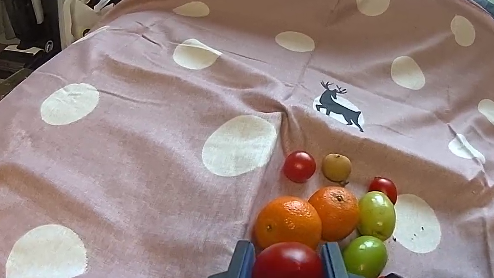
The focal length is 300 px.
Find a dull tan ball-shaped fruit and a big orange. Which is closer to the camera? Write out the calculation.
Dull tan ball-shaped fruit: at (337, 168), depth ≈ 27.0 cm
Big orange: at (289, 219), depth ≈ 18.9 cm
Depths: 18.9 < 27.0
Closer: big orange
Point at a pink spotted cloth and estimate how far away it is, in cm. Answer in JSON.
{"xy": [150, 139], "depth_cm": 24.0}
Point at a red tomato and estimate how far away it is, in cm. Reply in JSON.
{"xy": [286, 271], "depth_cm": 10.2}
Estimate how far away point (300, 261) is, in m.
0.10
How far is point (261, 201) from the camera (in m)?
0.22
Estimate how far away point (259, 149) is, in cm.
23.9
